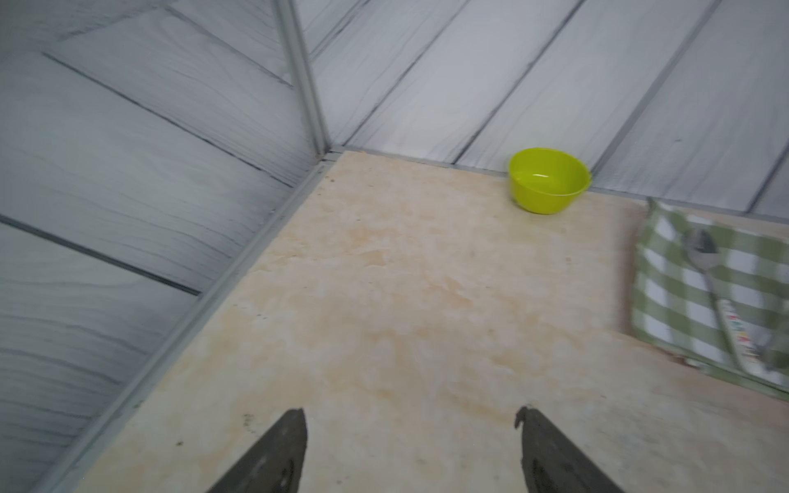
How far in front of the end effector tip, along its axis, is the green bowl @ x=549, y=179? 377 mm
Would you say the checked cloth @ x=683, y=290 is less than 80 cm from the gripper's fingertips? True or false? True
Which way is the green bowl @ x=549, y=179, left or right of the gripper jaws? Right
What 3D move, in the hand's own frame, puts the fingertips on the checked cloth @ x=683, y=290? Right 308 mm, down 75 mm, forward 196 mm
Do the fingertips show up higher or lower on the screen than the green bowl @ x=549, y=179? Lower
